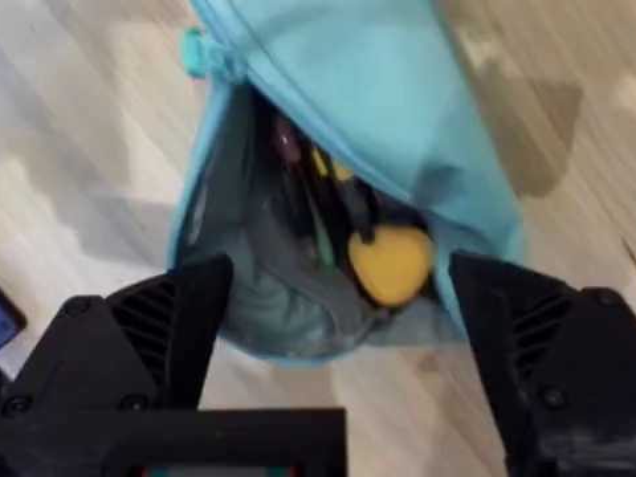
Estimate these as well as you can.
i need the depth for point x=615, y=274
232 millimeters
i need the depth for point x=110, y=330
132 millimeters
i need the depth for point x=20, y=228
347 millimeters
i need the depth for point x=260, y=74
157 millimeters
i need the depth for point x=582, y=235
229 millimeters
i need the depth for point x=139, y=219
311 millimeters
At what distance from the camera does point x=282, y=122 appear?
222 millimeters
